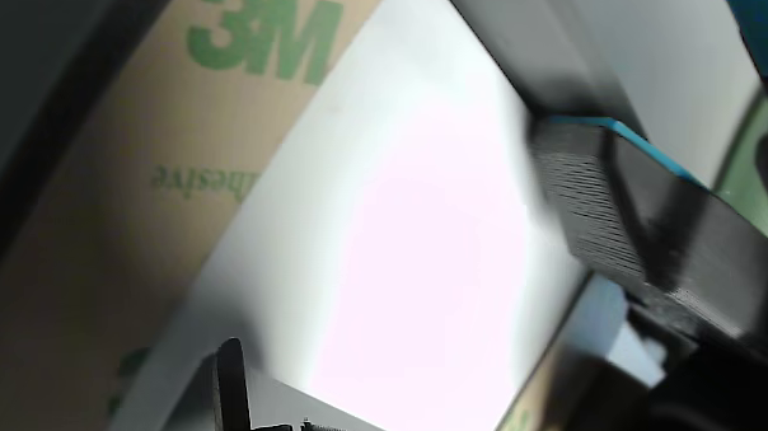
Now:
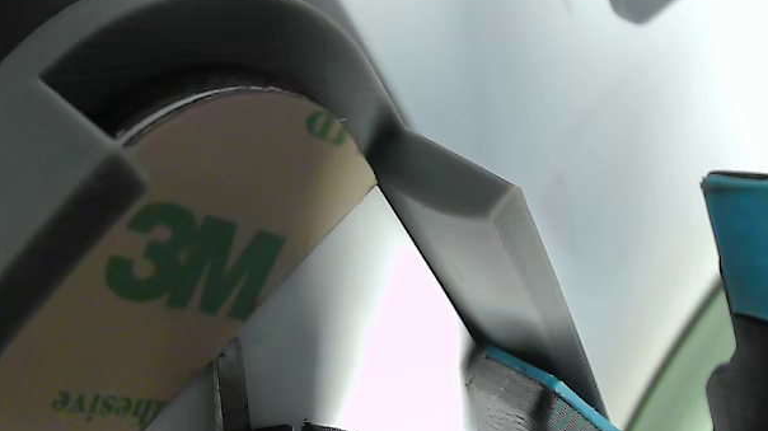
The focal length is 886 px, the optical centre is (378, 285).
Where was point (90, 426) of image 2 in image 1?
[185, 201]
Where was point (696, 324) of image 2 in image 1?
[738, 157]
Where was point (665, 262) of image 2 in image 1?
[698, 95]
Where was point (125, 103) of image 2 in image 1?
out of view
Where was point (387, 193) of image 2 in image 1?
out of view
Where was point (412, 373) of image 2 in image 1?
[479, 144]
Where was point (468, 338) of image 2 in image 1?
[524, 110]
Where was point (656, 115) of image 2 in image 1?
out of view
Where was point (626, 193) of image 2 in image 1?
[648, 28]
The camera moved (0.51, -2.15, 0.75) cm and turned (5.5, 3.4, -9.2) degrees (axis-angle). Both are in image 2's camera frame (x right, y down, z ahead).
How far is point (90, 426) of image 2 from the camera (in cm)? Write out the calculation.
Match in image 1: (185, 201)
Lens distortion: too large to triangulate
Estimated depth ≈ 9.9 cm
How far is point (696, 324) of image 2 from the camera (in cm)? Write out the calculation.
Match in image 1: (738, 157)
Lens distortion: too large to triangulate
Estimated depth ≈ 52.5 cm
